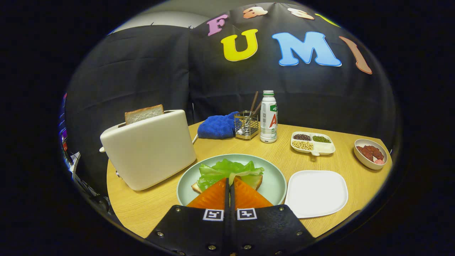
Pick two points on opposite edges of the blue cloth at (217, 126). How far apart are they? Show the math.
True span ≈ 15.9 cm
Endpoints: (198, 129), (234, 124)
Span in pixels = √((234 − 198)² + (129 − 124)²) = 36 px
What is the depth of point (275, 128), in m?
0.390
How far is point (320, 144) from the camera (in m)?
0.300
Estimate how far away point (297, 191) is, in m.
0.173
